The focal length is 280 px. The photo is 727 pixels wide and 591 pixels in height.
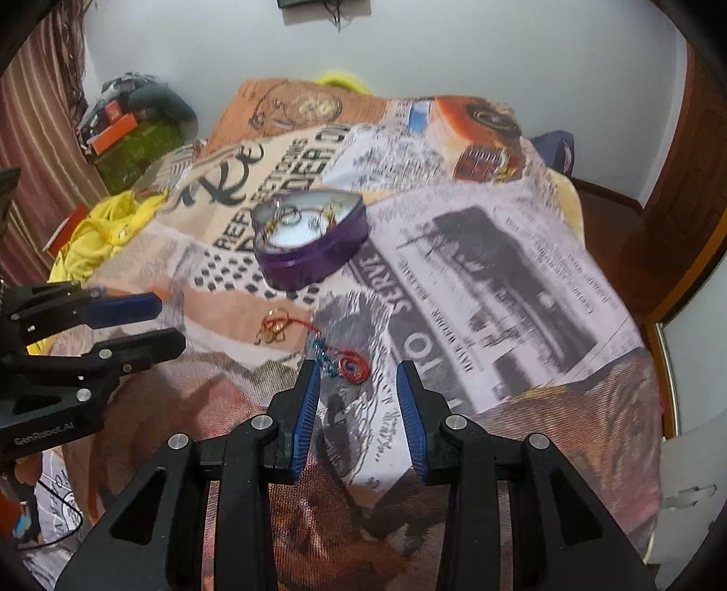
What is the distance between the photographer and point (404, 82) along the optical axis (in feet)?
3.427

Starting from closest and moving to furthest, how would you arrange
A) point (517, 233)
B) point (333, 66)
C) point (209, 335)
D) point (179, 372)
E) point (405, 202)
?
1. point (179, 372)
2. point (209, 335)
3. point (517, 233)
4. point (405, 202)
5. point (333, 66)

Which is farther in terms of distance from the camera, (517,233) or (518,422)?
(517,233)

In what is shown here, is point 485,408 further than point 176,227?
No

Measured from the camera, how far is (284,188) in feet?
0.976

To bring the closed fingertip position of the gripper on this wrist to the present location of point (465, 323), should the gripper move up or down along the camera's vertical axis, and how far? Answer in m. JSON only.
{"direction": "up", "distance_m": 0.022}

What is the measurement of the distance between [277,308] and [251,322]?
2.1 centimetres

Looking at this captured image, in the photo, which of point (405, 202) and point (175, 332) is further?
point (405, 202)

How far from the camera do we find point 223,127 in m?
0.529

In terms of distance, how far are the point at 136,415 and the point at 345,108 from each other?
65.4 cm

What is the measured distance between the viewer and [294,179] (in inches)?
11.98

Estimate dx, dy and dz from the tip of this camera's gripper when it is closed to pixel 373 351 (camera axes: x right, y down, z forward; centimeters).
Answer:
(1.0, -0.7, 3.4)

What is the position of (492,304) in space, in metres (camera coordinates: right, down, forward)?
(0.091, 0.003, 0.170)

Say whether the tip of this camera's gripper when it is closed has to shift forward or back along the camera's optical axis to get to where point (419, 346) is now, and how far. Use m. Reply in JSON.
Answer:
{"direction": "forward", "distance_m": 0.029}

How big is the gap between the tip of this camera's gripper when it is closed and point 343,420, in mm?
31

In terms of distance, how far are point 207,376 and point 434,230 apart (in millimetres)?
209

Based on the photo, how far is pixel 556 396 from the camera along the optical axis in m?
0.123

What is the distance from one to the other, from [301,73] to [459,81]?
30.65 inches

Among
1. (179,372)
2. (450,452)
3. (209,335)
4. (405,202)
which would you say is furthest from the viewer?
(405,202)

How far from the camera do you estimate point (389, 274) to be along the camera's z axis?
0.201 meters

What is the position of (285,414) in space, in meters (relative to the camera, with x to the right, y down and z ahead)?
(-0.023, 0.037, 0.084)

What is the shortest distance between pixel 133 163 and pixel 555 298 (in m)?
1.798

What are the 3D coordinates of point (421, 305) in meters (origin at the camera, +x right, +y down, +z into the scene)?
(0.043, 0.003, 0.177)

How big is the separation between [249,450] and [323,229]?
18.3 cm

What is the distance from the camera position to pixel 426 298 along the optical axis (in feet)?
0.592

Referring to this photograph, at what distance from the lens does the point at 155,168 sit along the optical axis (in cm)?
88.3

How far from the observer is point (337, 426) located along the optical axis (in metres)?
0.139
